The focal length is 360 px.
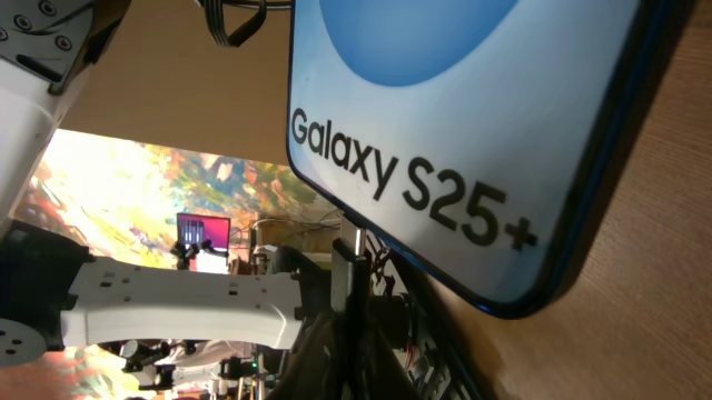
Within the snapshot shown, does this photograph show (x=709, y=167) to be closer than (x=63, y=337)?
Yes

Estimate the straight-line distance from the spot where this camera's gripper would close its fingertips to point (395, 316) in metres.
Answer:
0.337

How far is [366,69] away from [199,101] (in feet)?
2.553

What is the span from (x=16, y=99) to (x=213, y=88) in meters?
0.604

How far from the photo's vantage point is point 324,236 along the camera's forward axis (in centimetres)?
260.4

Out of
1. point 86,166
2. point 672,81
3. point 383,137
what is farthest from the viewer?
point 86,166

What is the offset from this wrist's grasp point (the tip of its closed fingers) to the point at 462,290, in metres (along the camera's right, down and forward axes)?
(0.017, -0.021, -0.040)

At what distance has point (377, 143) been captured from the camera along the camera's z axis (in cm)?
6.7

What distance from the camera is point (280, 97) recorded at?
792 mm

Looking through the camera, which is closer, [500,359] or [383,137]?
[383,137]

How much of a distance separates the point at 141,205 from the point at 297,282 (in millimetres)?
2442

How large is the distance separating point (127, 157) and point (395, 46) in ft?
8.687

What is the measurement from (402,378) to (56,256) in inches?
13.79

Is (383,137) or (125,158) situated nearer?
(383,137)

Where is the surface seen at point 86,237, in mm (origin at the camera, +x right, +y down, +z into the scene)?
(-1818, 262, 2438)

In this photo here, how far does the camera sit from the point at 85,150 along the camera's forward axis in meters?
2.206

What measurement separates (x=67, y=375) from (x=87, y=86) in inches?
130.38

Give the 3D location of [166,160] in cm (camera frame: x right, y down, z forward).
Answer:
(-120.9, -24.8, 232.9)

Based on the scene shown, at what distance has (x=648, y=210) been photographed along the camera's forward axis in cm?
22.5

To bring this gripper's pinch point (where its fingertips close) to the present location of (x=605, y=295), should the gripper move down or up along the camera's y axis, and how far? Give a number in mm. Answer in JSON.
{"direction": "down", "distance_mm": 31}

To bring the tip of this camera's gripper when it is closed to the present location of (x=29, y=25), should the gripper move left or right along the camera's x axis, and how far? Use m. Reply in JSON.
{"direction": "left", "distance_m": 0.148}

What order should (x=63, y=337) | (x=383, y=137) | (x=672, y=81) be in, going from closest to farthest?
(x=383, y=137)
(x=672, y=81)
(x=63, y=337)

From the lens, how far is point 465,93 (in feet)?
0.167

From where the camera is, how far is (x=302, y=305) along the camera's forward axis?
14.27 inches

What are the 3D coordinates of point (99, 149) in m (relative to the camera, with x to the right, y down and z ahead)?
(-1.572, -0.307, 2.220)

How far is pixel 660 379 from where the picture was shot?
0.209 metres

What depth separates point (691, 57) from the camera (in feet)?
0.699
